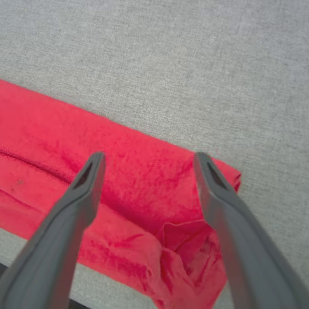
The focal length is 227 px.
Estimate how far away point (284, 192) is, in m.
0.168
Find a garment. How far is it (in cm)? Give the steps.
Pixel: (14, 134)
Opposite edges: (7, 230), (63, 102)
Size in pixels = √((63 − 7)² + (230 − 102)²) = 140 px
Physical size ≈ 12.4 cm
Depth = focal length × physical size / size in pixels = 227 × 12.4 / 140 = 20.1 cm
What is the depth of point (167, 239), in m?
0.168
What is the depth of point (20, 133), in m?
0.202
